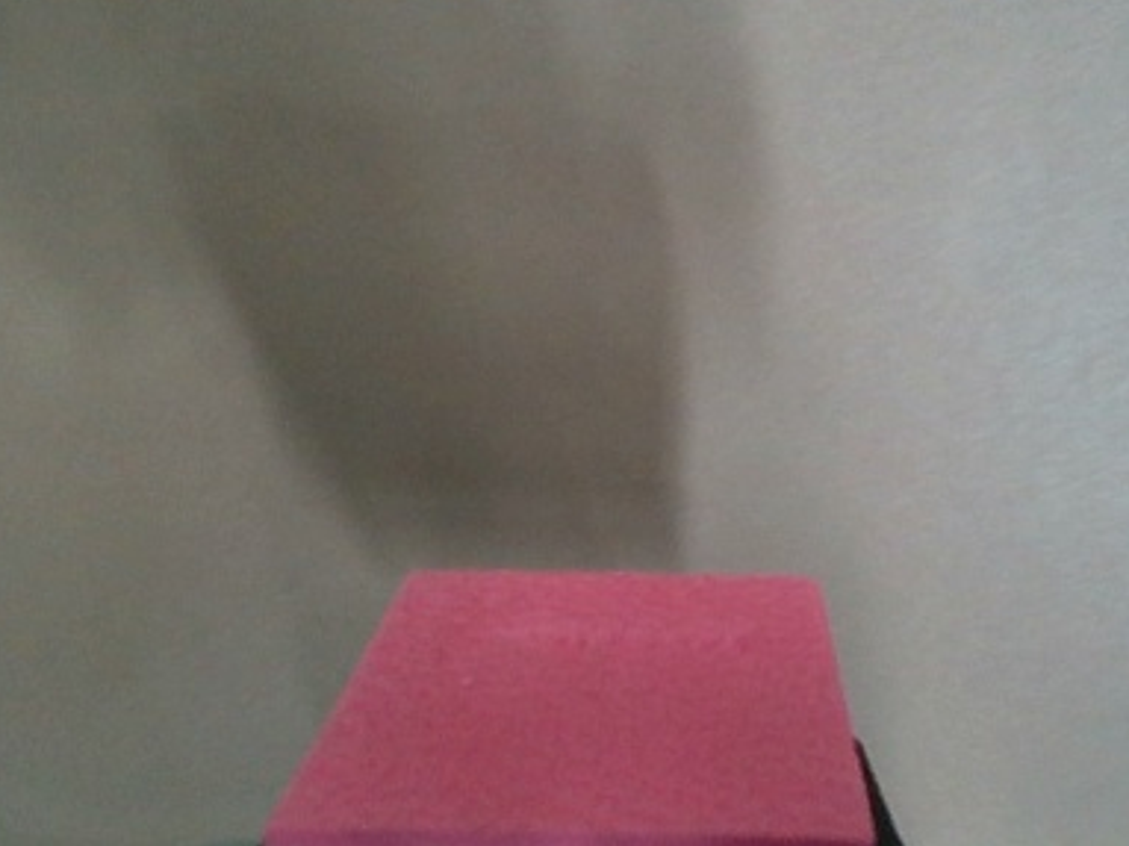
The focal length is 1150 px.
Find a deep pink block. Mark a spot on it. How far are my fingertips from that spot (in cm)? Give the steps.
Where the fingertips would meet: at (603, 825), depth ≈ 16.4 cm
Deep pink block: at (570, 844), depth ≈ 10.8 cm
Forward = object depth - fingertip depth = 10.8 - 16.4 = -5.6 cm
Right of the fingertips ≈ 0.0 cm
Down from the fingertips ≈ -2.0 cm
Total distance = sqrt(forward^2 + right^2 + down^2) = sqrt((-5.6)^2 + 0.0^2 + (-2.0)^2) = 5.9 cm
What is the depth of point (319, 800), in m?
0.110
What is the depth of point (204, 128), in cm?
20.4
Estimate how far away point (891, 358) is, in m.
0.211
